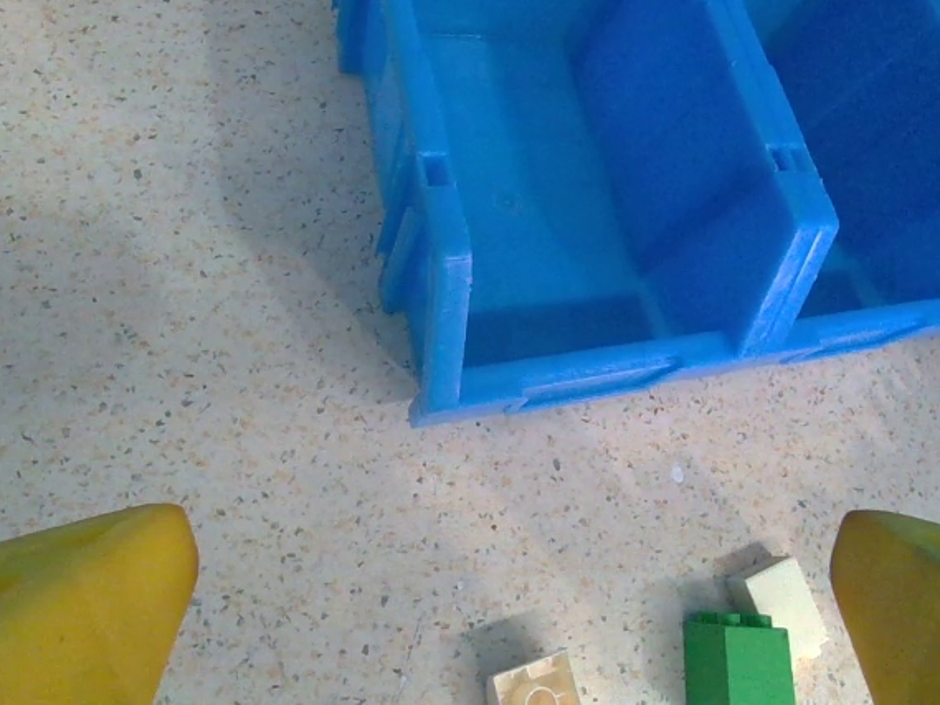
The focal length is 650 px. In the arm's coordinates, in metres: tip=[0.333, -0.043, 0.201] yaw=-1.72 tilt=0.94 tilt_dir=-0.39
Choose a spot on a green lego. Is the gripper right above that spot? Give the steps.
Green lego: pixel (739, 664)
Going straight down, the gripper lands at: (364, 577)
Error right in the picture ≈ 0.150 m
Error up in the picture ≈ -0.031 m
Picture right, in the arm's axes = (cos(yaw), sin(yaw)) = (cos(-1.72), sin(-1.72)) = (-0.149, -0.989)
Picture up, in the arm's axes = (-sin(yaw), cos(yaw)) = (0.989, -0.149)
Move = error right × picture right + error up × picture up = 0.150 × (-0.149, -0.989) + (-0.031) × (0.989, -0.149) = (-0.053, -0.144) m
Goal = tip + move = (0.333, -0.043) + (-0.053, -0.144) = (0.280, -0.187) m
Length of the move = √((-0.053)² + (-0.144)²) = 0.153 m
Lined up (within 0.02 m)? 0.153 ≥ 0.02, so no
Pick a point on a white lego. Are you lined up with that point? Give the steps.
White lego: pixel (772, 588)
Going straight down, the gripper lands at: (364, 577)
Error right in the picture ≈ 0.182 m
Error up in the picture ≈ -0.002 m
Picture right, in the arm's axes = (cos(yaw), sin(yaw)) = (cos(-1.72), sin(-1.72)) = (-0.149, -0.989)
Picture up, in the arm's axes = (-sin(yaw), cos(yaw)) = (0.989, -0.149)
Move = error right × picture right + error up × picture up = 0.182 × (-0.149, -0.989) + (-0.002) × (0.989, -0.149) = (-0.029, -0.180) m
Goal = tip + move = (0.333, -0.043) + (-0.029, -0.180) = (0.304, -0.223) m
Length of the move = √((-0.029)² + (-0.180)²) = 0.182 m
Lined up (within 0.02 m)? 0.182 ≥ 0.02, so no
